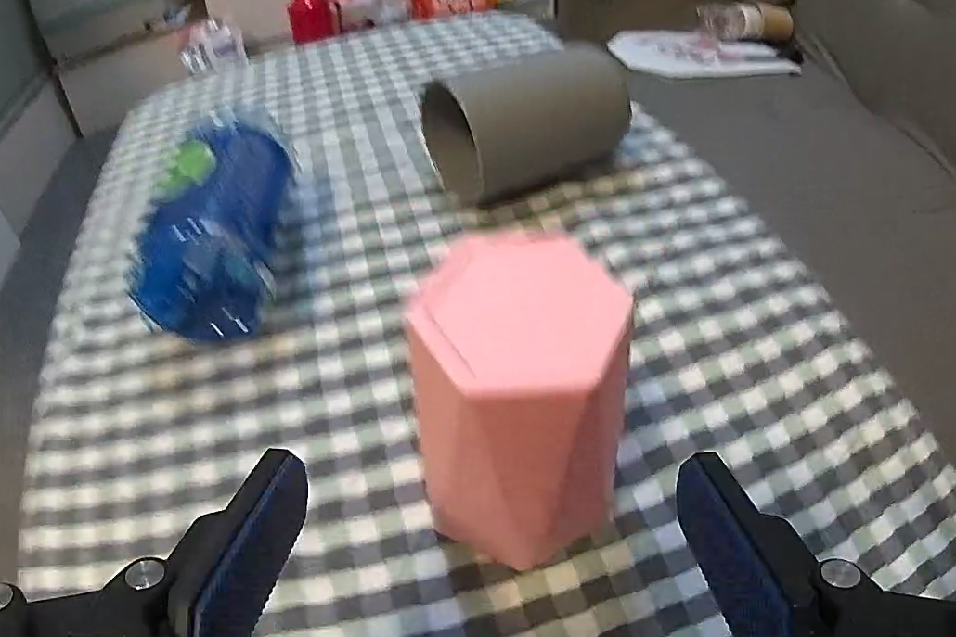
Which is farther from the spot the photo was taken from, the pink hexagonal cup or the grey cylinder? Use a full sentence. Of the pink hexagonal cup and the grey cylinder, the camera is farther from the grey cylinder.
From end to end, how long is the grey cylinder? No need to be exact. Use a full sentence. Lengthwise, the grey cylinder comes in at around 12 centimetres.
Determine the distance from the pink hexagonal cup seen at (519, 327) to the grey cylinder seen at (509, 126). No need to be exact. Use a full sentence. The grey cylinder seen at (509, 126) lies at a distance from the pink hexagonal cup seen at (519, 327) of about 17 centimetres.
